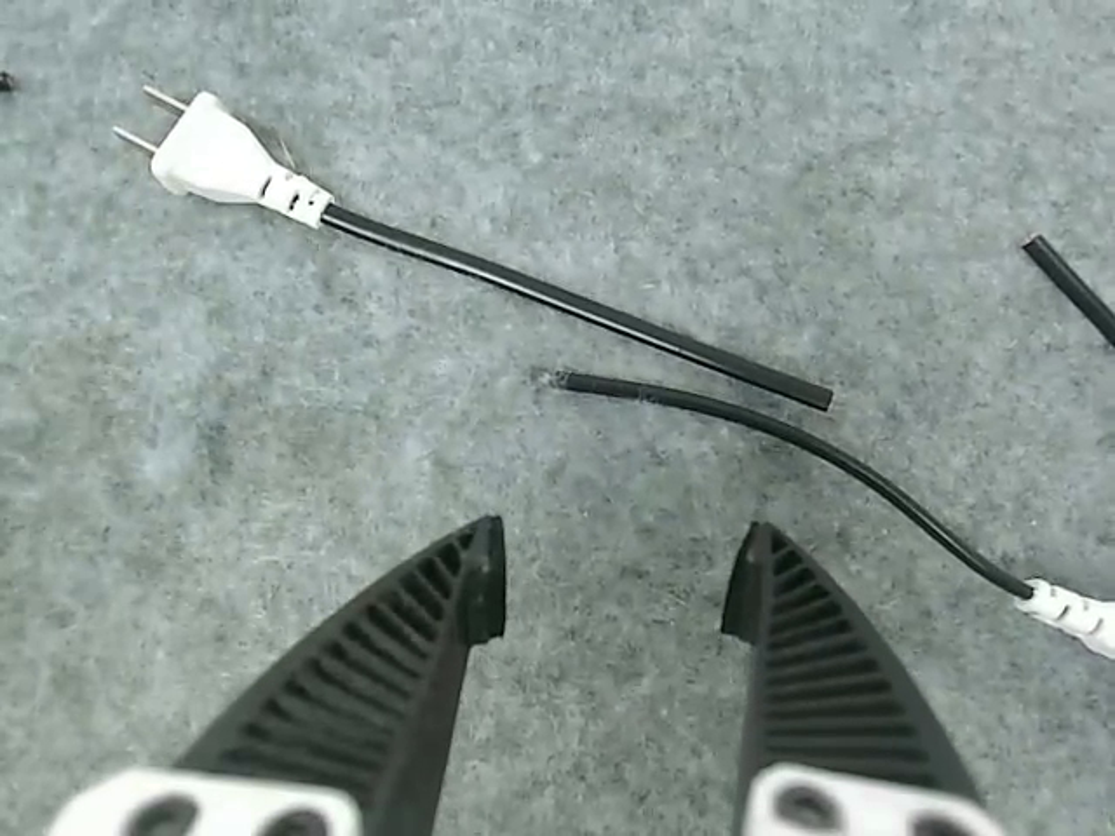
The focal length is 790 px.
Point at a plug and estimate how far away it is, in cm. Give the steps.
Pixel: (211, 157)
Edges: (198, 195), (251, 133)
Size in the image = √((251 - 198)² + (195 - 133)²) = 82 px
Physical size ≈ 2.0 cm
Depth = focal length · physical size / size in the image = 790 · 2.0 / 82 = 19.3 cm
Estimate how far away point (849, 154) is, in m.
0.21
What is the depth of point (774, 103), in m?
0.21
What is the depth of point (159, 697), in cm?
16.5
